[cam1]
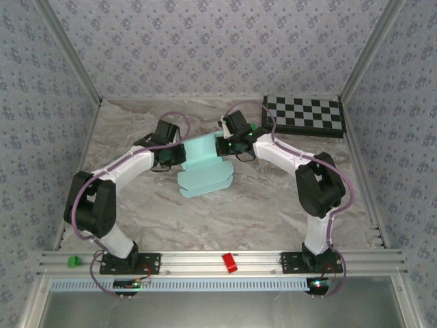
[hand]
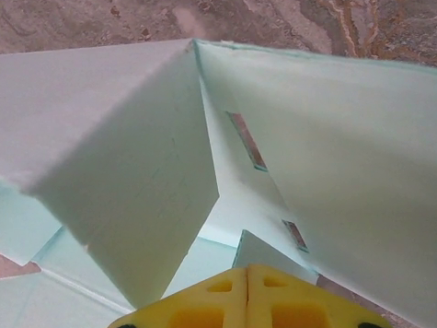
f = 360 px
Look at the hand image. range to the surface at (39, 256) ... 19.5 centimetres
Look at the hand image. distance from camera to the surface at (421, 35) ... 17.2 centimetres
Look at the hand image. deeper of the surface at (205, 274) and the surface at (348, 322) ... the surface at (205, 274)
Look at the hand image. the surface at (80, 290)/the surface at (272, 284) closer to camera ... the surface at (272, 284)
